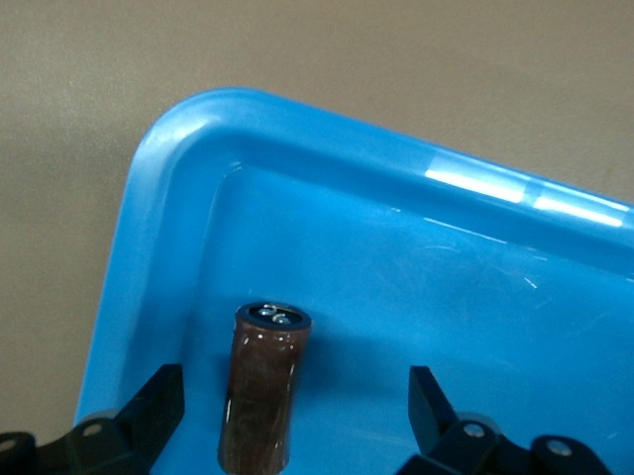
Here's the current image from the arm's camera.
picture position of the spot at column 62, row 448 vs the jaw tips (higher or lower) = lower
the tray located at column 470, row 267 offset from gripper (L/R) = 7 centimeters to the right
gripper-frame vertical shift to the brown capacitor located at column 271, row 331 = 3 centimeters up
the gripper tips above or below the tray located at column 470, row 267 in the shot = below
